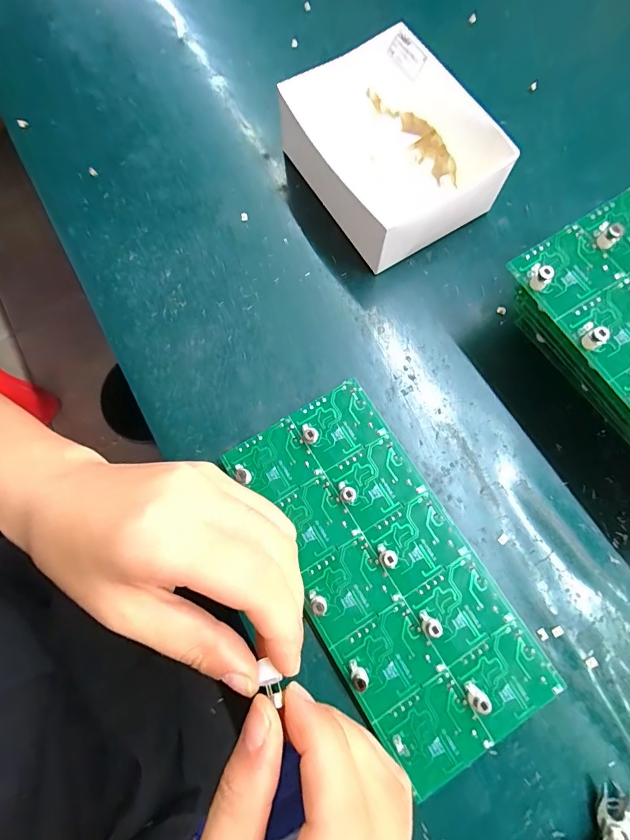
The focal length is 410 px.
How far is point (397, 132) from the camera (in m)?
0.284
